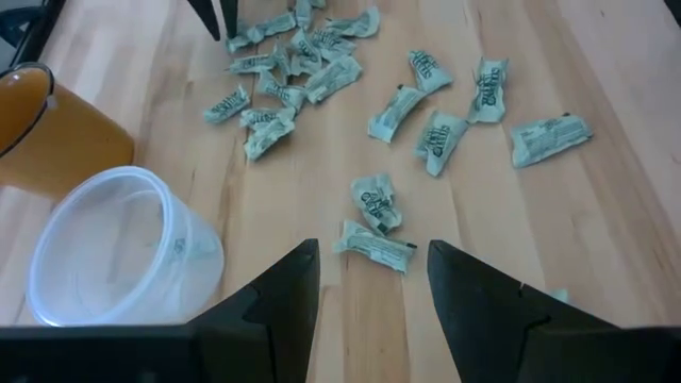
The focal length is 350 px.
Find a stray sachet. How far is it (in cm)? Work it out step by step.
Pixel: (543, 137)
Edges: (513, 149), (586, 125)
Apparent size = √((586 - 513)² + (149 - 125)²) = 77 px
Actual size ≈ 5.2 cm
Distance from the camera = focal length · actual size / apparent size = 350 · 5.2 / 77 = 23.6 cm
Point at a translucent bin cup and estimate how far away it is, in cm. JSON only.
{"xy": [129, 261], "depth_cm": 30.9}
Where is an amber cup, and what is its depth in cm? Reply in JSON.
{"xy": [65, 143], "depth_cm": 29.4}
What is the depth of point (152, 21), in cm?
45.6
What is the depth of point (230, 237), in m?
0.29
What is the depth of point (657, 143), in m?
0.23
